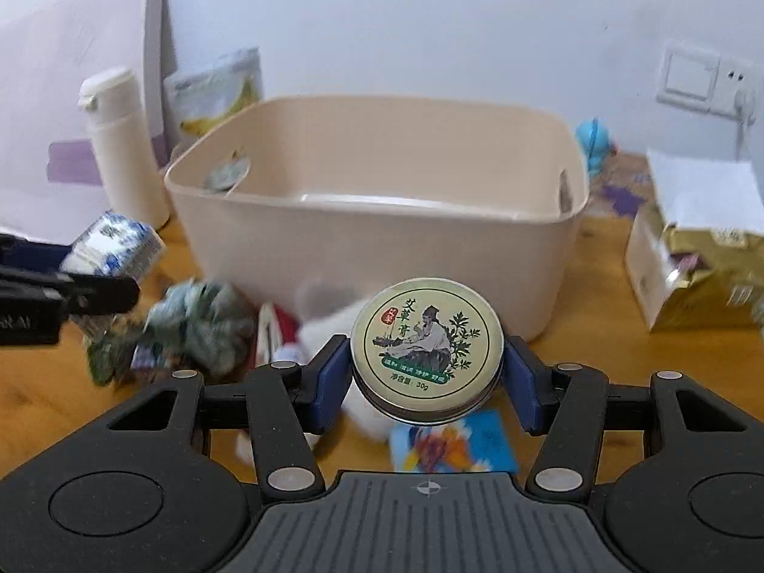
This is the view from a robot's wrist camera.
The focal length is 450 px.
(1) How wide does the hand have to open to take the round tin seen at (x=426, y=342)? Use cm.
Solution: approx. 4.5 centimeters
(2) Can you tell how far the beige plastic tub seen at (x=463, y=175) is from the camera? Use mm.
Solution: approx. 446 millimeters
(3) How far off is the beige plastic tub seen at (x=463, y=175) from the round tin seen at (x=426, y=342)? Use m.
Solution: approx. 0.328 meters
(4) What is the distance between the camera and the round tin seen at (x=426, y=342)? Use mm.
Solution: approx. 135 millimeters
